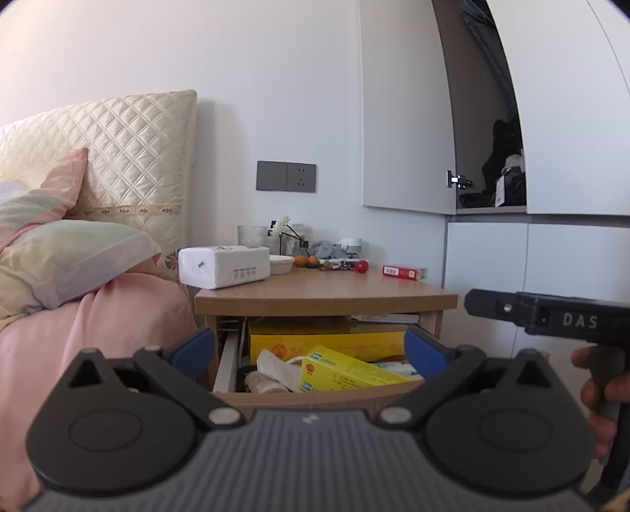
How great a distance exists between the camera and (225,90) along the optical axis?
749mm

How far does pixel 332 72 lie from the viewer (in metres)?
0.808

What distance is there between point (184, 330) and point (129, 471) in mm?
540

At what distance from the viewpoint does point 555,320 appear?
11.7 centimetres

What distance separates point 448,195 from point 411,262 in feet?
0.889

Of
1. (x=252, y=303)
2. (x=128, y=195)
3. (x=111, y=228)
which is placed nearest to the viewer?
(x=252, y=303)

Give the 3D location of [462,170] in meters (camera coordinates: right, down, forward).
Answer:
(0.537, -0.328, 0.911)

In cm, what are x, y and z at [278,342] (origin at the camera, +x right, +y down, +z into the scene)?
(-4.8, 11.4, 40.0)

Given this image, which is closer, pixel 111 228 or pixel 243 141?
pixel 111 228

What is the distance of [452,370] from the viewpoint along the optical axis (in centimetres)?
7.6

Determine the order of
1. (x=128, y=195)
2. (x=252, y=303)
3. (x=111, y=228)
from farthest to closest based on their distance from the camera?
(x=128, y=195) > (x=111, y=228) > (x=252, y=303)

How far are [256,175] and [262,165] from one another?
35 mm

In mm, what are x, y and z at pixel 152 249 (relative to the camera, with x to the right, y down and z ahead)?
(-297, -22, 482)

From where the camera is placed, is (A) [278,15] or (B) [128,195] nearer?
(B) [128,195]

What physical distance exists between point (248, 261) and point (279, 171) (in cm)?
43.5

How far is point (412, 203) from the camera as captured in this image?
0.889 m

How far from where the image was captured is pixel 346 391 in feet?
0.677

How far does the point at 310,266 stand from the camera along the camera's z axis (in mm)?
709

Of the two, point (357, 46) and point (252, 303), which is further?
point (357, 46)

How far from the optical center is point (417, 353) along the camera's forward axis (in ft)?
0.393

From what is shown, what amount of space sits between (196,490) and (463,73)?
4.302ft

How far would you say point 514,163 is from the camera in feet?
2.524

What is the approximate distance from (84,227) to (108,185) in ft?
0.947
